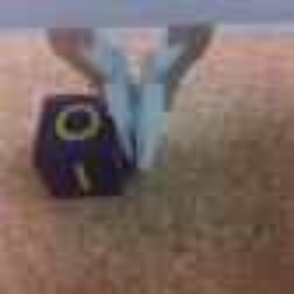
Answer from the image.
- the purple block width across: 3.3 cm.
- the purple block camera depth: 15.1 cm.
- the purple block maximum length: 4.8 cm.
